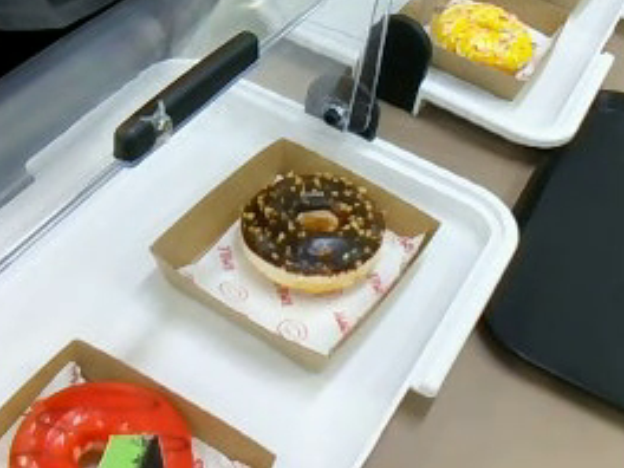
(1) I'm trying to tell which is farther from the camera, the spot at pixel (x=436, y=166) or the spot at pixel (x=410, y=372).
Solution: The spot at pixel (x=436, y=166).
(2) please estimate depth for the spot at pixel (x=499, y=79)
Solution: 0.710 meters.
(3) In terms of distance to the camera, which is greater: the spot at pixel (x=528, y=138) or the spot at pixel (x=29, y=105)?
Solution: The spot at pixel (x=528, y=138).
